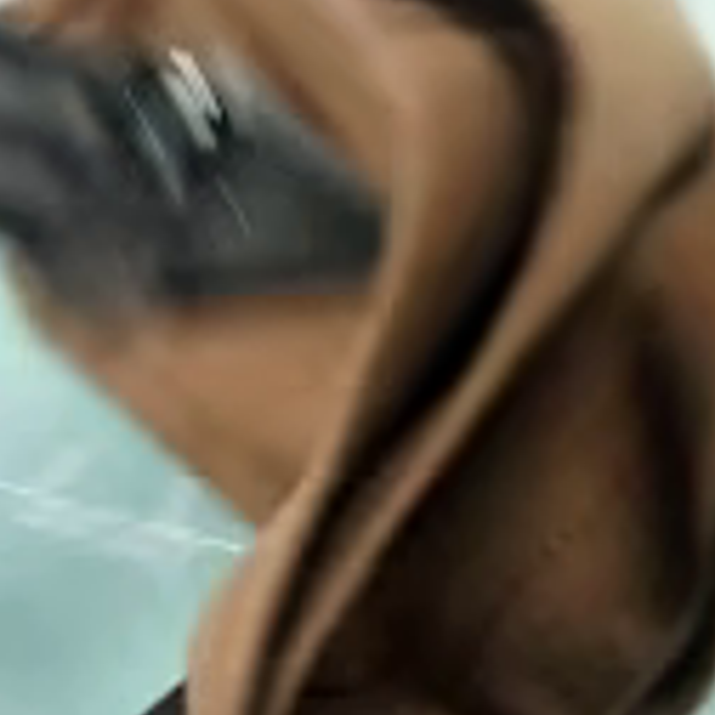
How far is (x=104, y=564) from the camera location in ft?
1.719

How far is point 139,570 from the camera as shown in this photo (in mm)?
513

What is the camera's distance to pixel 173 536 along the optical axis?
1.659 ft

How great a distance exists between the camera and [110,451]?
0.528 m

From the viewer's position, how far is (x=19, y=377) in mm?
561

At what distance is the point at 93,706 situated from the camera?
0.518 m

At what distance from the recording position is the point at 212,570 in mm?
492

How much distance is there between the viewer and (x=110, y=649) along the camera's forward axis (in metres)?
0.516

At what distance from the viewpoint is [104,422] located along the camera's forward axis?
1.747ft
